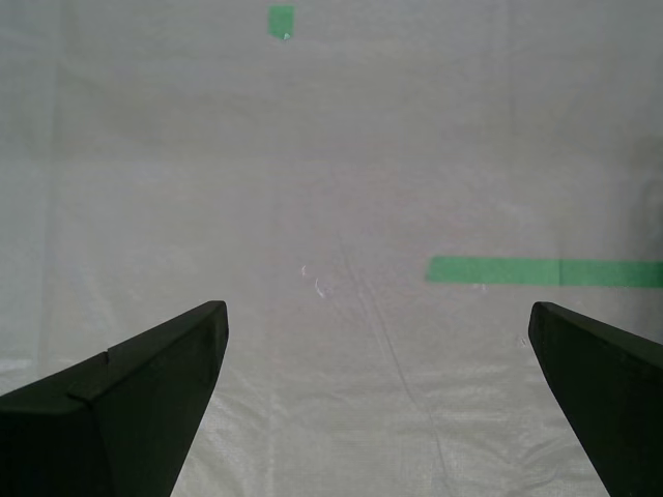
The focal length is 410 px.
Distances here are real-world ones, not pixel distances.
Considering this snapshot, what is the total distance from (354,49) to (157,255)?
213 millimetres

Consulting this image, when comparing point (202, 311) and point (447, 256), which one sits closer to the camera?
point (202, 311)

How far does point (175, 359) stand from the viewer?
0.079 m

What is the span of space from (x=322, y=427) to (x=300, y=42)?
0.284 meters

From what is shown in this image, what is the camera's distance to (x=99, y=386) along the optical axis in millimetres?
61

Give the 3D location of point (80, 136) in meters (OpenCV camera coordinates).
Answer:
(-0.197, -0.089, 0.308)

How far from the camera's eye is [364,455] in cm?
28.5

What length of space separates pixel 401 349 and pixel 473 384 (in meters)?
0.057

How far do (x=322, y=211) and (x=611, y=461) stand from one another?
24.0cm

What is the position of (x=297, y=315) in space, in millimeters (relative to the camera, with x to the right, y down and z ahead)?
(-29, 45, 293)

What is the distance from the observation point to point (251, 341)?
0.293m

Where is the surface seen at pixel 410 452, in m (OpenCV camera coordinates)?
(0.051, 0.141, 0.284)

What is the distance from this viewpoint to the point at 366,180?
0.298 m

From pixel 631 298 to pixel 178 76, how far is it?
1.222 feet

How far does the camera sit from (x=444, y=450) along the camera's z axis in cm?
28.3

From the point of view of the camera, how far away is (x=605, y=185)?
29.4 centimetres

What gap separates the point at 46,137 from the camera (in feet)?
1.013

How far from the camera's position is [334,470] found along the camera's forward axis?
0.285 meters

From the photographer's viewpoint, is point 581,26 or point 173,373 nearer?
point 173,373

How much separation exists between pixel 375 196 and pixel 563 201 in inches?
5.38

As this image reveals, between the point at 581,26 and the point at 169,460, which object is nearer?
the point at 169,460
